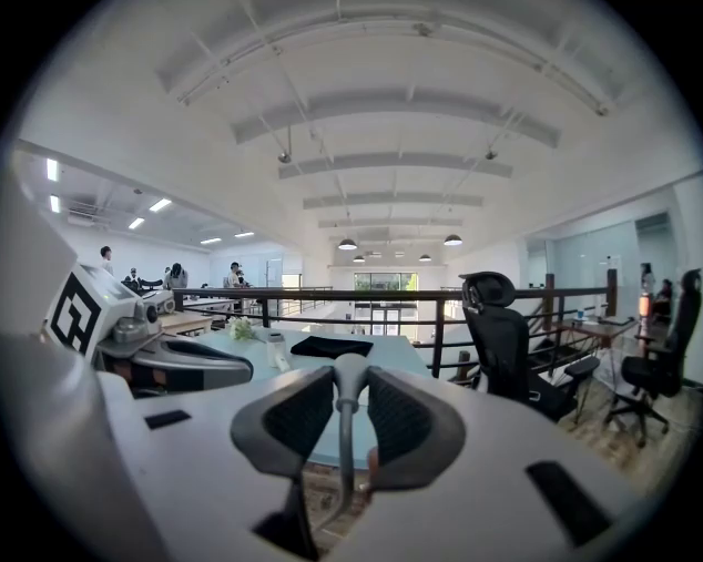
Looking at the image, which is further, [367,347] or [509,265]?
[509,265]

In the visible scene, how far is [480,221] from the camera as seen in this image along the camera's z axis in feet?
14.11

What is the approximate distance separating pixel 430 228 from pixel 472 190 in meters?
2.17

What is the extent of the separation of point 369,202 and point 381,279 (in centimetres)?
281.0

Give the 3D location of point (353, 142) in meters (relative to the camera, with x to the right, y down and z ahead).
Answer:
(0.022, -2.653, 2.670)

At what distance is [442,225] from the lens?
17.434ft

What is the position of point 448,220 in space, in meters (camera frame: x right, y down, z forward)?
(3.375, -2.136, 5.165)

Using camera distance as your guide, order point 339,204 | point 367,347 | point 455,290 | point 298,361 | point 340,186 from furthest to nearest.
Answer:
point 339,204
point 340,186
point 455,290
point 367,347
point 298,361

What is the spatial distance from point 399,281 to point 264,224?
15.747 feet

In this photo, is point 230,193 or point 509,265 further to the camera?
point 509,265

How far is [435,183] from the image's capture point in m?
3.74

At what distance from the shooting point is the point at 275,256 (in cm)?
551.4

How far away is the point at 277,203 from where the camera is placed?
13.112 ft

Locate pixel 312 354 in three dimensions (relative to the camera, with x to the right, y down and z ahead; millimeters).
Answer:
(-168, 312, 672)

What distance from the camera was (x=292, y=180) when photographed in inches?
143.74

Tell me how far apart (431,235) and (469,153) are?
348.6 centimetres

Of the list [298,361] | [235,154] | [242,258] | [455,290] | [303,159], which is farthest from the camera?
[242,258]

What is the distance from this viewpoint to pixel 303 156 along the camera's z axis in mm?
2986

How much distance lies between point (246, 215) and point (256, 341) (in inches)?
133.70

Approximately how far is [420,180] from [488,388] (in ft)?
14.79

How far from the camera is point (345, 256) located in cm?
652.7

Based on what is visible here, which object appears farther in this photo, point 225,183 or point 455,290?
point 225,183

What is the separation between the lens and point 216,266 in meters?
5.45
